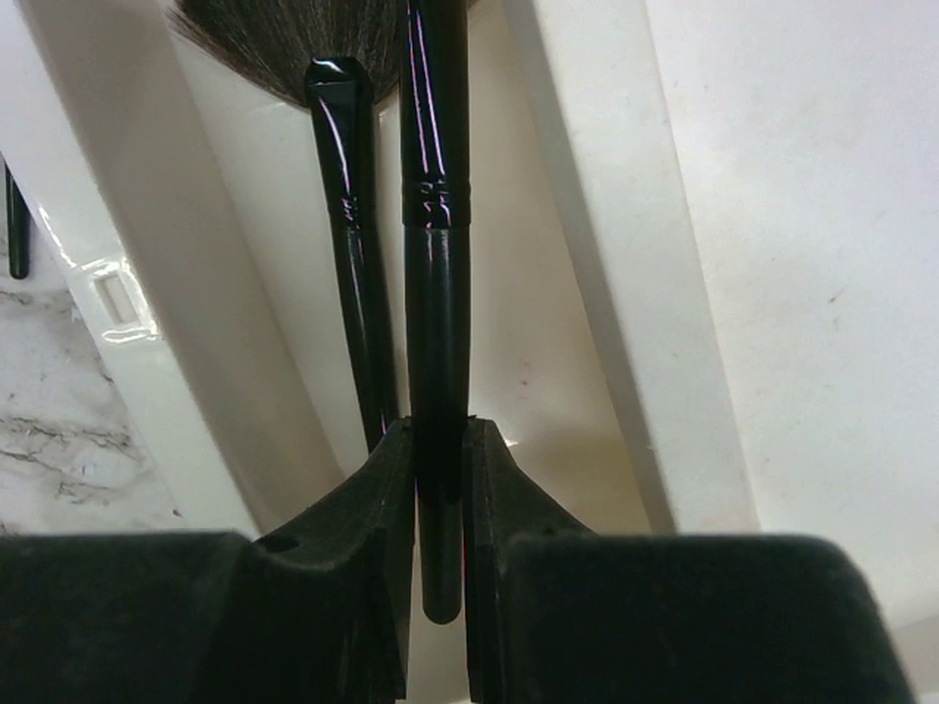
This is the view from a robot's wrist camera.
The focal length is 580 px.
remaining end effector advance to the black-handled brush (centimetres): 0.6
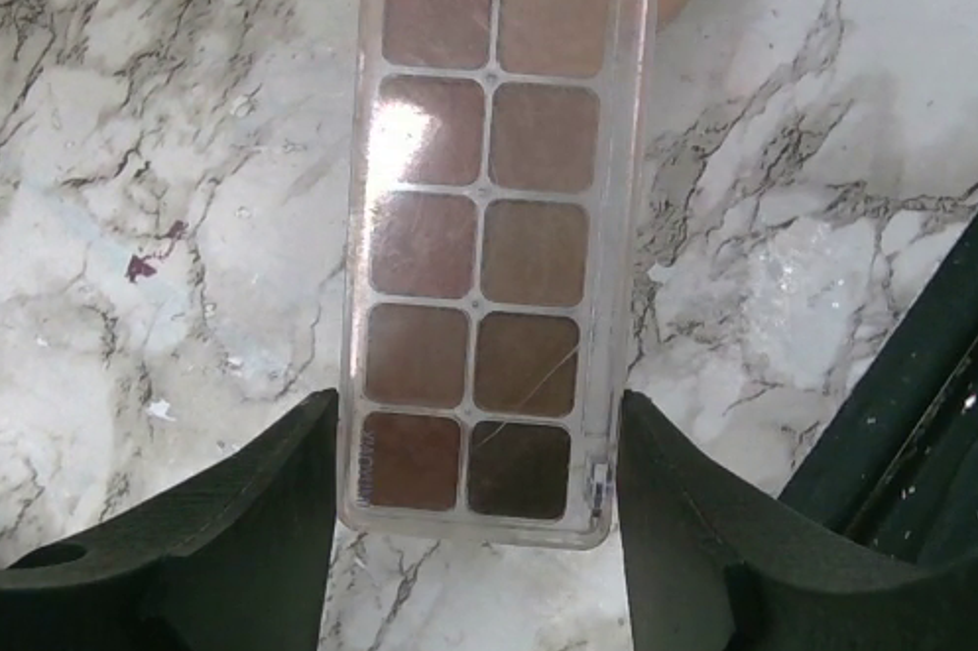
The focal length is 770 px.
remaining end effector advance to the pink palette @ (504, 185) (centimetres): 2.7
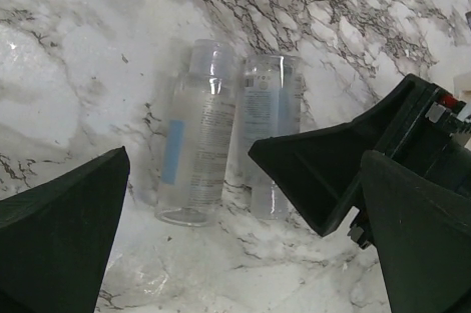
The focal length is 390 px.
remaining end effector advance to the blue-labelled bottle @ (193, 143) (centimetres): 5.7
